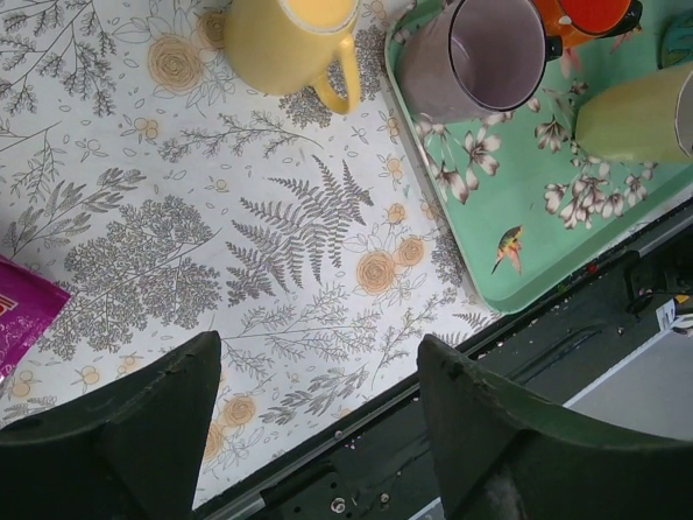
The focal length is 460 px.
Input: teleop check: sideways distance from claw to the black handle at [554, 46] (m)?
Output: Just about 0.186 meters to the right.
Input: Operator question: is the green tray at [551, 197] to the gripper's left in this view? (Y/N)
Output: N.
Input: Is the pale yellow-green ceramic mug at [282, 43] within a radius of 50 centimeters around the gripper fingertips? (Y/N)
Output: Y.
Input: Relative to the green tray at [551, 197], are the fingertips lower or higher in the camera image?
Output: The fingertips are lower in the camera image.
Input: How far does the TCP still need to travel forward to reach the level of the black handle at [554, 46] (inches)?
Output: Something like 11.7 inches.
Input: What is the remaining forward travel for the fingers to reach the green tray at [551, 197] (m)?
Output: 0.299 meters along the approach axis.
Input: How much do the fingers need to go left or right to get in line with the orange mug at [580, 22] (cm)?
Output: My estimate is 20.1 centimeters to the right.
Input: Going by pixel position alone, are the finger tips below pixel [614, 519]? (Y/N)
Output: N.
